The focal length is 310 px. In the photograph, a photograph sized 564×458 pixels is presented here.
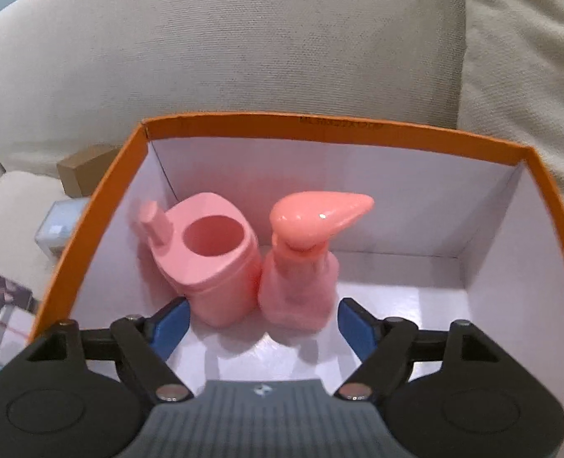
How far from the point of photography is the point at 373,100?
0.24 meters

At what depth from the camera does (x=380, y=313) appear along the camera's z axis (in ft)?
0.61

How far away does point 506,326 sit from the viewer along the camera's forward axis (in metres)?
0.14

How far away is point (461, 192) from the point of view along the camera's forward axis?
0.15 meters

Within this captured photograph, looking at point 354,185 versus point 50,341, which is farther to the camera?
point 354,185

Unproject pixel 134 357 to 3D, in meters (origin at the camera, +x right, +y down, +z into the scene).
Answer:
(-0.037, 0.033, 0.067)

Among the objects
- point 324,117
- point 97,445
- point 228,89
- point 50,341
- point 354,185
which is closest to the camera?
point 97,445

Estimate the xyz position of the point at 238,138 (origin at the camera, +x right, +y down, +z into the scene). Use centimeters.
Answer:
(-2.1, -4.3, 14.3)

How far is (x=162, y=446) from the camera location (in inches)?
1.51

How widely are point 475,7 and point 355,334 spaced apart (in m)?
0.24

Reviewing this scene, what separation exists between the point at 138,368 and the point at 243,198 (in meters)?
0.12

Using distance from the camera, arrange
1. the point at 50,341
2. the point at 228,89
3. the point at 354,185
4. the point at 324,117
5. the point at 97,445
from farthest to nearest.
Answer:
the point at 228,89 → the point at 354,185 → the point at 324,117 → the point at 50,341 → the point at 97,445

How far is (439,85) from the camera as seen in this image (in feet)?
0.74

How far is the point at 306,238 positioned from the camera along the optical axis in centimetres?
11.3

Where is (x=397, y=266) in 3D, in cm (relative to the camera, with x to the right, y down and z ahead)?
(7.9, 2.5, 20.1)

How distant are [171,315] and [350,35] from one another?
0.815 ft

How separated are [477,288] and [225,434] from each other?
0.19 meters

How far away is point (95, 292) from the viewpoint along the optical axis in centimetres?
11.0

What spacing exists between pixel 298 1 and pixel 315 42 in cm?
4.1

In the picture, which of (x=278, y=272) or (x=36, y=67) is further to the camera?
(x=36, y=67)

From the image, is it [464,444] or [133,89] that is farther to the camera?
[133,89]

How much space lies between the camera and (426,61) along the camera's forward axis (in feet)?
0.71

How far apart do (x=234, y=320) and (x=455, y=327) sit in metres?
0.13
